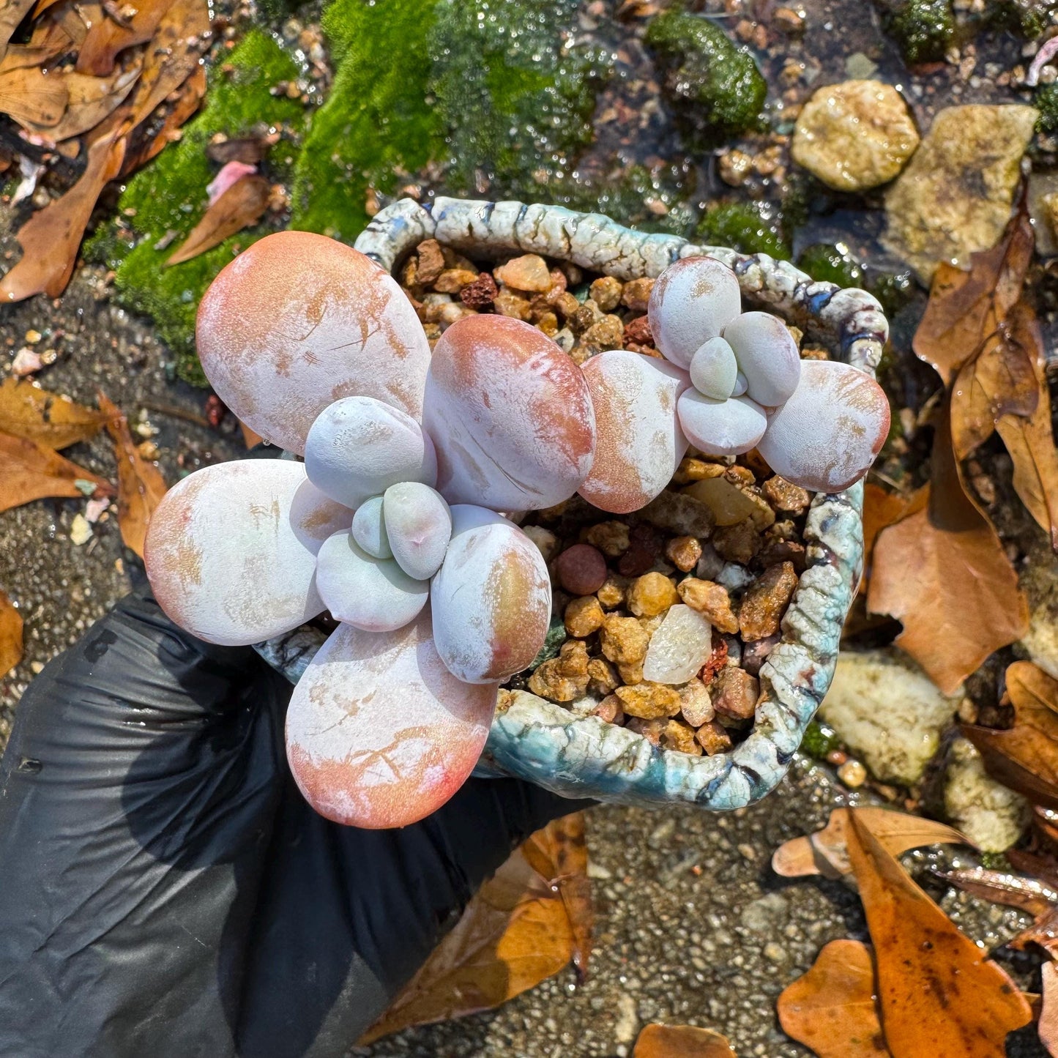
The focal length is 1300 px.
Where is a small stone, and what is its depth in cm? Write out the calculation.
Location: (854, 135)
Edges: (791, 147), (914, 123)
Span in pixels = √((914 - 791)² + (147 - 123)²) = 125 px
Real span ≈ 2.5 cm
Depth = focal length × real span / span in pixels = 1300 × 2.5 / 125 = 26.0 cm
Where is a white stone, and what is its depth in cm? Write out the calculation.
Location: (678, 646)
Edges: (657, 682), (698, 613)
Span in pixels = √((698 - 657)² + (682 - 613)²) = 80 px
Real span ≈ 1.2 cm
Depth = focal length × real span / span in pixels = 1300 × 1.2 / 80 = 19.5 cm
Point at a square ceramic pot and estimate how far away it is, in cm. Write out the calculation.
Location: (825, 532)
Edges: (610, 219), (711, 807)
Span in pixels = √((711 - 610)² + (807 - 219)²) = 597 px
Real span ≈ 8.6 cm
Depth = focal length × real span / span in pixels = 1300 × 8.6 / 597 = 18.7 cm
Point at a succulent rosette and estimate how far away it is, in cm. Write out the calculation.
Location: (375, 515)
Edges: (349, 249), (404, 824)
Span in pixels = √((404 - 349)² + (824 - 249)²) = 578 px
Real span ≈ 7.5 cm
Depth = focal length × real span / span in pixels = 1300 × 7.5 / 578 = 16.9 cm
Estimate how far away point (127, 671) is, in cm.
24.2
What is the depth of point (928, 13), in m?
0.25
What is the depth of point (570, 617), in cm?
19.2
